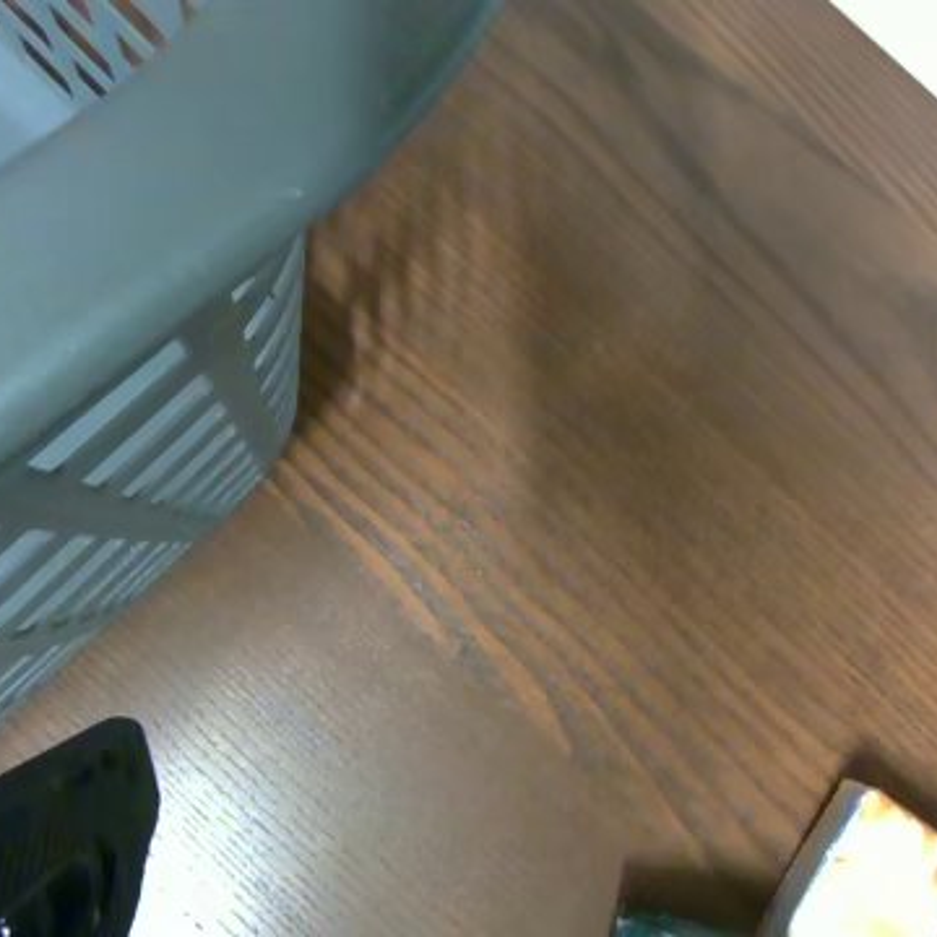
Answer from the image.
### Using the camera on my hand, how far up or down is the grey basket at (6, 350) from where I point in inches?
1.9 inches up

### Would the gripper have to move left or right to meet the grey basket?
left

